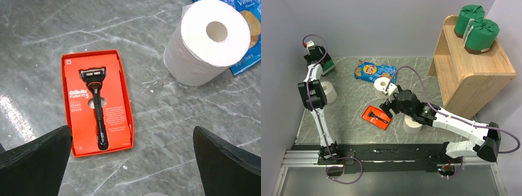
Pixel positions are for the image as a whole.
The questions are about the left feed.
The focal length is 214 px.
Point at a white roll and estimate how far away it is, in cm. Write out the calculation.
Pixel: (208, 41)
Opposite edges: (191, 85), (226, 3)
Apparent span = sqrt((226 - 191)^2 + (85 - 3)^2) = 89 px
Physical span ≈ 14.3 cm
Depth = focal length * physical span / apparent span = 214 * 14.3 / 89 = 34.4 cm
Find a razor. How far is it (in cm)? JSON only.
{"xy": [99, 111], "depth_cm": 35.3}
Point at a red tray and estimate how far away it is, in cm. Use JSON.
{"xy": [76, 122], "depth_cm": 35.0}
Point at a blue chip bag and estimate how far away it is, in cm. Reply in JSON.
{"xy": [254, 8], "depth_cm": 42.9}
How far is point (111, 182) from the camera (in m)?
0.350
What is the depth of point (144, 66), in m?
0.400
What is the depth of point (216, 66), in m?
0.309
